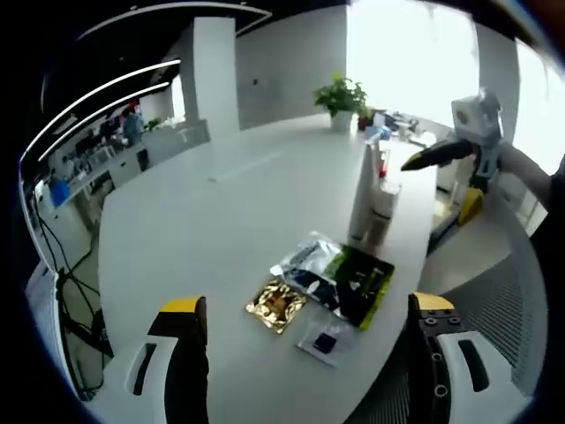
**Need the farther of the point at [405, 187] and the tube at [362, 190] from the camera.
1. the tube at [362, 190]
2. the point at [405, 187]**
2

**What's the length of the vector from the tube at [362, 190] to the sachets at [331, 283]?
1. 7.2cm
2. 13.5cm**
2

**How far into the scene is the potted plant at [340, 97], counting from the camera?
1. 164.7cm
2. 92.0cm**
2

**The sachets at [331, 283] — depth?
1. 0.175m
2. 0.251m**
2

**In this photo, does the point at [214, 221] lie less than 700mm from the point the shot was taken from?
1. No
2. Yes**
2

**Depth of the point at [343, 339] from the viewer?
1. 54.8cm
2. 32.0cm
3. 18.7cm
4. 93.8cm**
3

